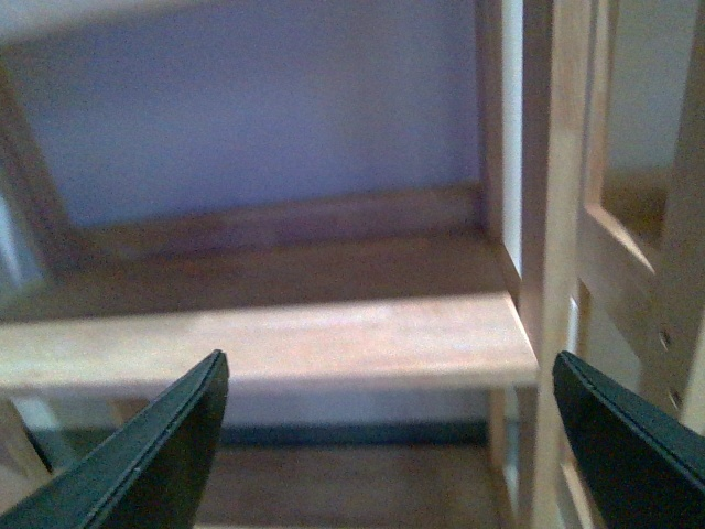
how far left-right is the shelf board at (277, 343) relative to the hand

left by 7.9 cm

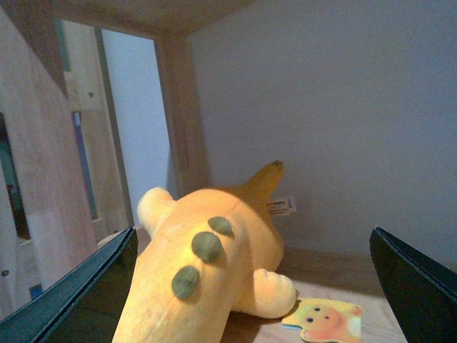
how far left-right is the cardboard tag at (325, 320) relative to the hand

right by 8.9 cm

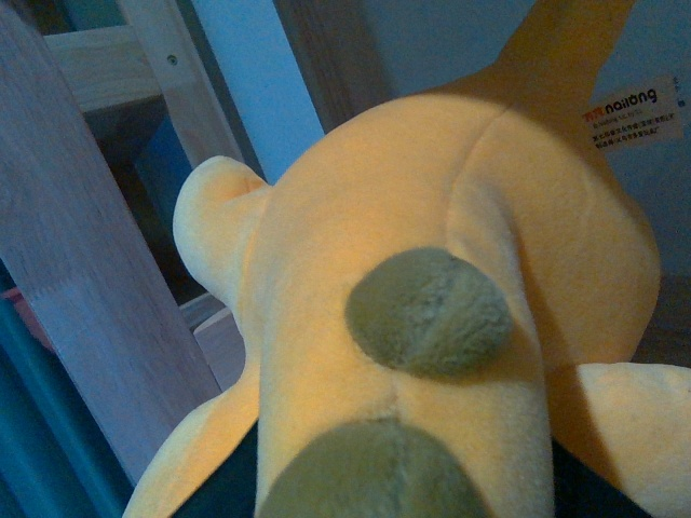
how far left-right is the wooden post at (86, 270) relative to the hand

left by 15.7 cm

